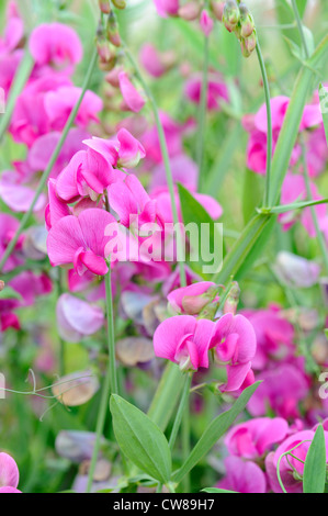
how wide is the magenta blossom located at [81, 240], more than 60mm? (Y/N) N
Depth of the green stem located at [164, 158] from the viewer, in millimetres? Around 391mm.
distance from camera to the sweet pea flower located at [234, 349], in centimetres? 33.7cm or so.
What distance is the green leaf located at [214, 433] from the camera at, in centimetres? Looks like 34.1cm.
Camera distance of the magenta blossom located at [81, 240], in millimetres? Roughly 334mm from the viewpoint.
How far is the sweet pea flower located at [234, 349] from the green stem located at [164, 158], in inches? Straight line: 3.7in.
